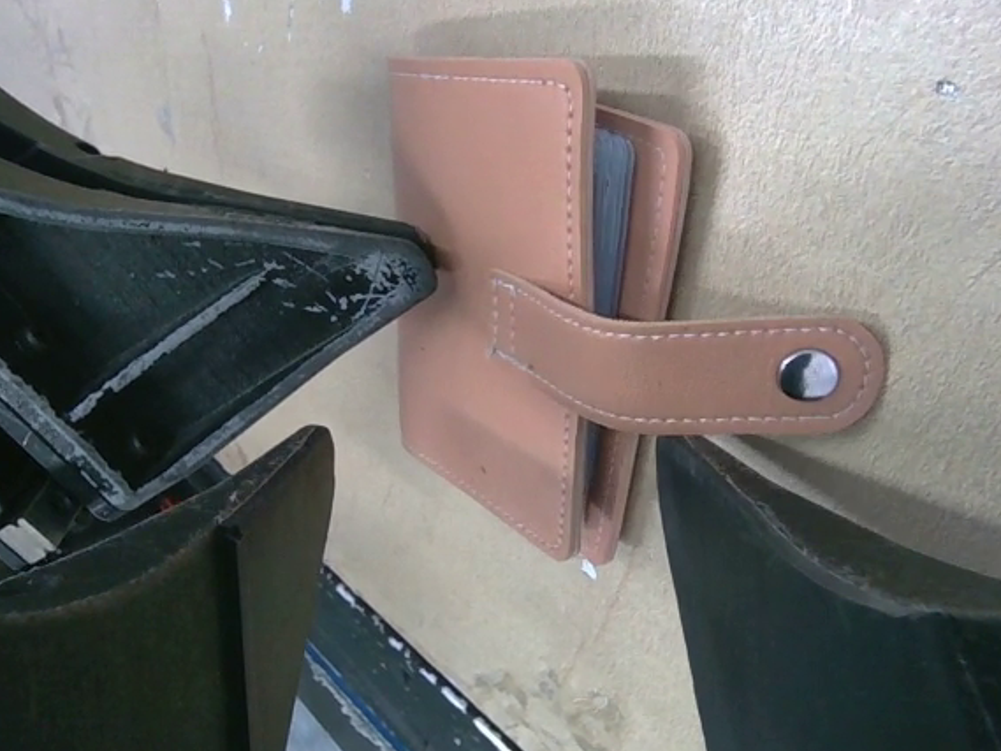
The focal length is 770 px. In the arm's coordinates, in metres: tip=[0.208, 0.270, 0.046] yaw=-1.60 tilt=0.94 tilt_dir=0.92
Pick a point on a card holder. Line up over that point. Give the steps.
Card holder: pixel (521, 366)
Spot straight below the gripper: (554, 412)
Offset right in the picture: about -0.007 m
Offset up in the picture: about 0.009 m
Picture right, in the arm's axes = (cos(yaw), sin(yaw)) = (cos(-1.60), sin(-1.60)) = (-0.029, -1.000)
Picture up, in the arm's axes = (-sin(yaw), cos(yaw)) = (1.000, -0.029)
Move = offset right * picture right + offset up * picture up = -0.007 * (-0.029, -1.000) + 0.009 * (1.000, -0.029) = (0.009, 0.007) m
New position = tip + move = (0.208, 0.270) + (0.009, 0.007) = (0.217, 0.277) m
Distance to move = sqrt(0.009^2 + 0.007^2) = 0.011 m
Lined up already (within 0.02 m)? 0.011 < 0.02, so yes
